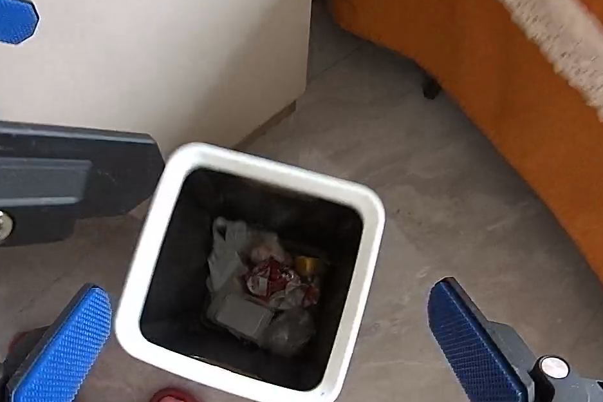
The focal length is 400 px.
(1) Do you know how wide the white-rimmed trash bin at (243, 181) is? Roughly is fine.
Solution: 0.21 meters
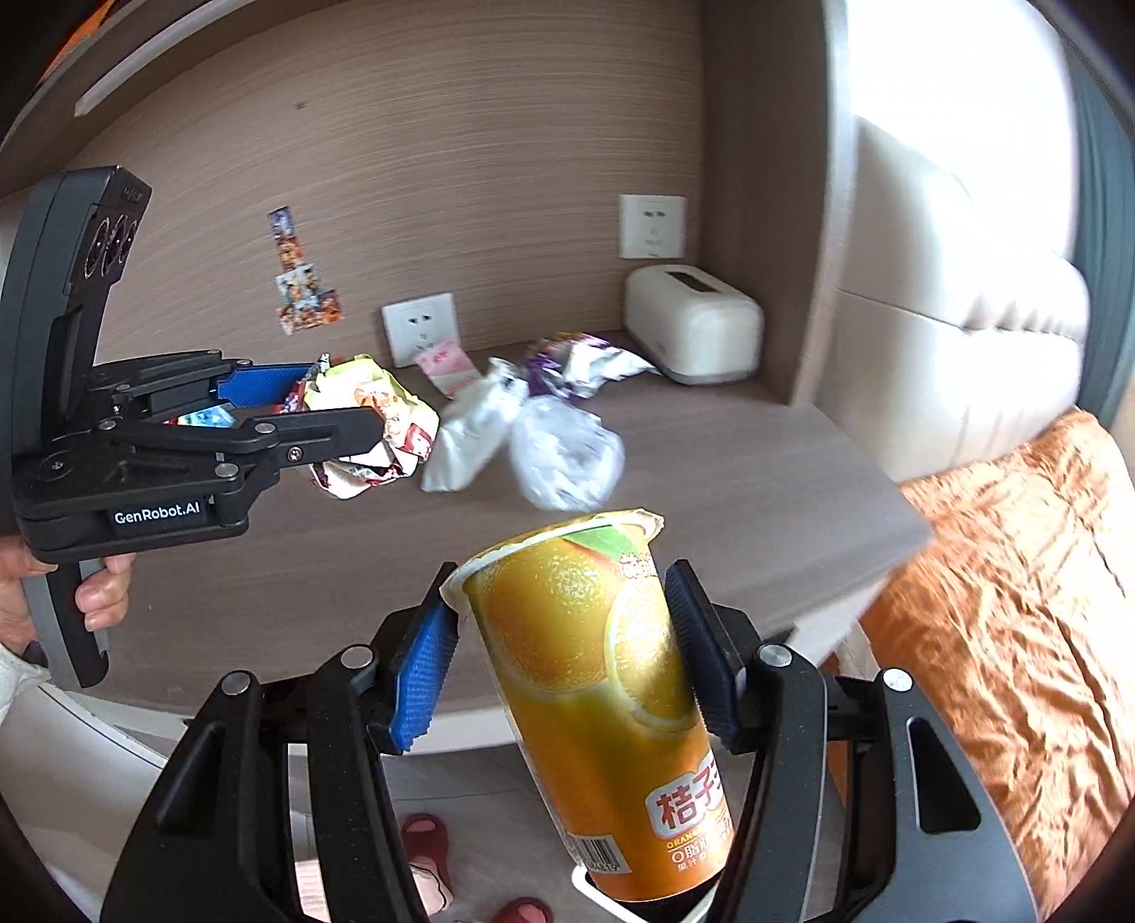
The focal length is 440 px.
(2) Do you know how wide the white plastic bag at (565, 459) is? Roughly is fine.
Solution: 0.08 meters
